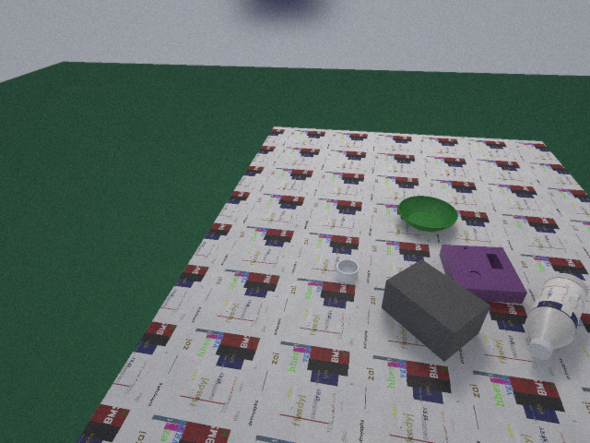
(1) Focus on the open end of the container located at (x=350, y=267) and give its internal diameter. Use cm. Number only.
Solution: 4
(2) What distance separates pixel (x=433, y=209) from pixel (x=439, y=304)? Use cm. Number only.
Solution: 38
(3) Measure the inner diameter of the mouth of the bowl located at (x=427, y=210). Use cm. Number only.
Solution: 13
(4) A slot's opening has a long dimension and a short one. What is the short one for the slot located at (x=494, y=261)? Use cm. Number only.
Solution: 2
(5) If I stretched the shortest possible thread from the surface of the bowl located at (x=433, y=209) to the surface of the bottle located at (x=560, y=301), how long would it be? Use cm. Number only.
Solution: 21
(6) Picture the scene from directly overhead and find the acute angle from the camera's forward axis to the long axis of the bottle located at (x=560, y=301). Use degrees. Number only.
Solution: 43
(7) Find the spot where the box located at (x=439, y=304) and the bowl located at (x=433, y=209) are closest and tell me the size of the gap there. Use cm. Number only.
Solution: 16
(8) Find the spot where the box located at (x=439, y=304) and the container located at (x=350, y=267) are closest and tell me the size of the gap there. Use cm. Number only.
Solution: 8
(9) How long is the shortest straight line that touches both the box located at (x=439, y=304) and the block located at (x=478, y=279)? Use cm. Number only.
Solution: 3
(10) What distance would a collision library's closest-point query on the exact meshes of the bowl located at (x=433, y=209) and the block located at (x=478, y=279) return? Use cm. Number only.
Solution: 5
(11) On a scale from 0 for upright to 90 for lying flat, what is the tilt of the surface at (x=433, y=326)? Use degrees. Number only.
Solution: 0
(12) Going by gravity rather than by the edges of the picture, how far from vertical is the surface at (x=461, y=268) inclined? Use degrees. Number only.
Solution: 90
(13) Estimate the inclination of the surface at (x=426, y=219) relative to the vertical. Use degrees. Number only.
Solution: 90
